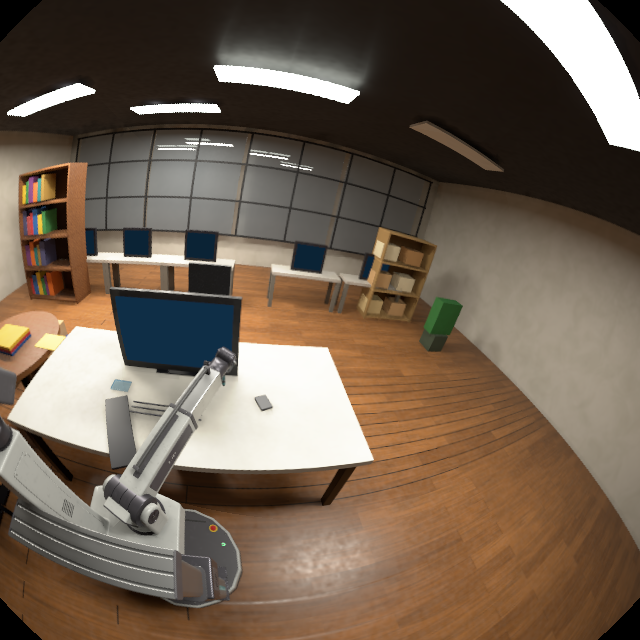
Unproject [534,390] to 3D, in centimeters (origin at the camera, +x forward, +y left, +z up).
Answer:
(301.4, -349.5, -114.9)

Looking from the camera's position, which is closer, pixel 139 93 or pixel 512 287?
pixel 139 93

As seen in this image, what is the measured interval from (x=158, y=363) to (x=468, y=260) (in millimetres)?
5588

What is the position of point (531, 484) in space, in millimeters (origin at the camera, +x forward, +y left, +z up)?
(1661, -2283, -1776)

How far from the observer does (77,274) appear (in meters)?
2.619

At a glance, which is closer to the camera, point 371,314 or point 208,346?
point 208,346

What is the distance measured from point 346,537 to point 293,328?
8.985ft

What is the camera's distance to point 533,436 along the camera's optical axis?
2329 millimetres

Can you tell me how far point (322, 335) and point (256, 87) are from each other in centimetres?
342.9

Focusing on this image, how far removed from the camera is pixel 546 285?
9.678 ft

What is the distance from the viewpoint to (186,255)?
3432 mm

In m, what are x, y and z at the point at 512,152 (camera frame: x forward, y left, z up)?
(1.901, -2.231, 1.941)

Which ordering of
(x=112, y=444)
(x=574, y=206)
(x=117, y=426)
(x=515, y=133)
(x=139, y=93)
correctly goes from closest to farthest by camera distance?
1. (x=112, y=444)
2. (x=117, y=426)
3. (x=515, y=133)
4. (x=139, y=93)
5. (x=574, y=206)

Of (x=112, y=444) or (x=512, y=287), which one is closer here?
(x=112, y=444)

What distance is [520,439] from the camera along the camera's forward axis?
2.279 metres

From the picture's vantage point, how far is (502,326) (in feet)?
12.586

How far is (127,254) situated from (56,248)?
4.992ft

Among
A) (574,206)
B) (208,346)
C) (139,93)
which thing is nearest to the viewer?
(208,346)

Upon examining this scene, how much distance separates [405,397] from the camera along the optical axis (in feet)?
9.006

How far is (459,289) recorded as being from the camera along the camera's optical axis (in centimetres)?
498.3

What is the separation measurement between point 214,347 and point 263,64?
8.362 ft

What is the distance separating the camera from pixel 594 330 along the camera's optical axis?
208.4cm

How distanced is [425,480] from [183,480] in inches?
76.21
